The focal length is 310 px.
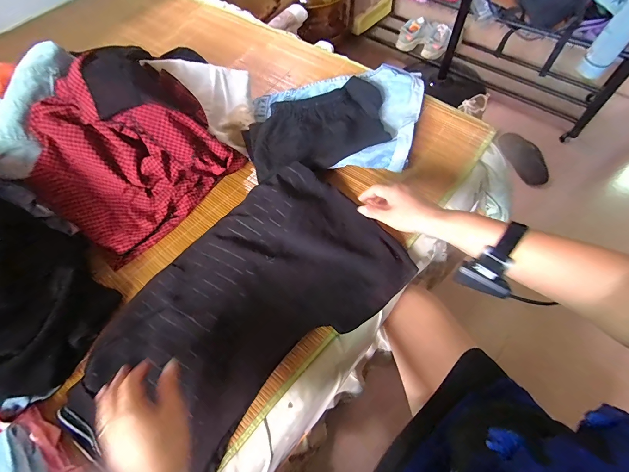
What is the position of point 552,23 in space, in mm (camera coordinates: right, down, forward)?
(882, -786, 1138)

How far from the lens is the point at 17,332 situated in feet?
1.370

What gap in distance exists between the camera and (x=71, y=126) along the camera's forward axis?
1.614 feet

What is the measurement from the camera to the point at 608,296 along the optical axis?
1.024 feet

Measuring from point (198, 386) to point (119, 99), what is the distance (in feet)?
1.435

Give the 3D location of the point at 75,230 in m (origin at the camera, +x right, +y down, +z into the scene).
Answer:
(-0.429, -0.010, 0.551)

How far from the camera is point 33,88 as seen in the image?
0.503 m

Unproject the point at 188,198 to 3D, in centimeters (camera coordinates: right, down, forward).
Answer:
(-23.8, -7.1, 58.3)

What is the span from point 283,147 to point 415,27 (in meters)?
1.359

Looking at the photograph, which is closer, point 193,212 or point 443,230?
point 443,230

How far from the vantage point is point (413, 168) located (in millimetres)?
605

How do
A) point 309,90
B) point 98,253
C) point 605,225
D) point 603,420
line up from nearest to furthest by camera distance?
point 603,420 < point 98,253 < point 309,90 < point 605,225

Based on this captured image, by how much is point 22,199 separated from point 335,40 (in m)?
1.434

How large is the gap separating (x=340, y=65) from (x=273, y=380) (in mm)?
695

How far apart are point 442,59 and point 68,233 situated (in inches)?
62.65

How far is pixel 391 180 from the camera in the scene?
0.599m

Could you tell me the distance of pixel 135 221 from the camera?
0.556 m

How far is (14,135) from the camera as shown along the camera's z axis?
0.490m

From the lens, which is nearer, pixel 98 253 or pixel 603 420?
pixel 603 420

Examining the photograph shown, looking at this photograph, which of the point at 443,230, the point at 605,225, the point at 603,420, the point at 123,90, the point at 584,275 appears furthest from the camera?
the point at 605,225

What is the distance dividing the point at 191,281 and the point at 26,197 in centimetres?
32.7

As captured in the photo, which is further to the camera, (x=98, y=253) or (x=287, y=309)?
(x=98, y=253)

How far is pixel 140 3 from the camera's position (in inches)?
37.72
